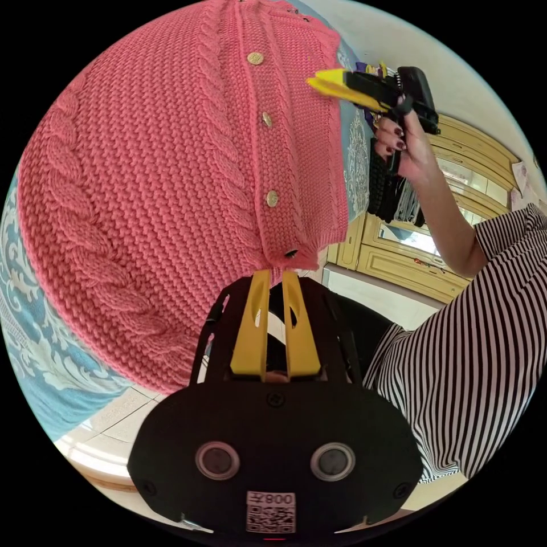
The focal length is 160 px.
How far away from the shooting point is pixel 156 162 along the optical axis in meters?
0.079

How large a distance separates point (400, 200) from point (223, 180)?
88.3 cm

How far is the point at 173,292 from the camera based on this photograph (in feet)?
0.395

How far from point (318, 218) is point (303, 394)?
28.9cm

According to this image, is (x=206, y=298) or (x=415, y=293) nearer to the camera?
(x=206, y=298)

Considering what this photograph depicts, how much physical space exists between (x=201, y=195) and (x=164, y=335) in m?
0.124

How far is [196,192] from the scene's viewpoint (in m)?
0.113

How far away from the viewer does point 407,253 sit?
1.296 m

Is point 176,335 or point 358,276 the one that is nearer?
point 176,335

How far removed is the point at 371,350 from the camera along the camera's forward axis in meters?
0.297

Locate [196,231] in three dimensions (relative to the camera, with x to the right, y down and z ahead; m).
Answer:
(-0.067, -0.040, 0.124)

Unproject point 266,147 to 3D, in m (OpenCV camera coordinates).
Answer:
(-0.010, -0.146, 0.143)

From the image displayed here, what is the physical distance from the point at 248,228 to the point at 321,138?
0.739 feet

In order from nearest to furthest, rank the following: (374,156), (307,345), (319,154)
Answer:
(307,345) → (319,154) → (374,156)

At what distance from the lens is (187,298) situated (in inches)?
5.21

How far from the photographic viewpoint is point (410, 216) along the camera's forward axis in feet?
1.991

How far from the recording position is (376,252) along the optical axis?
4.975 feet

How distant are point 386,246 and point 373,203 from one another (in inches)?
37.90

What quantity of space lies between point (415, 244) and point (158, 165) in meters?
1.929

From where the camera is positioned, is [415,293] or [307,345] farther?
[415,293]

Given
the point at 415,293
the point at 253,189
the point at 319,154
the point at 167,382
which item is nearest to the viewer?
the point at 167,382

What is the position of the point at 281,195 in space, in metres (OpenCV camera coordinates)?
(0.007, -0.105, 0.185)

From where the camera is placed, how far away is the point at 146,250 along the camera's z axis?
0.096 meters
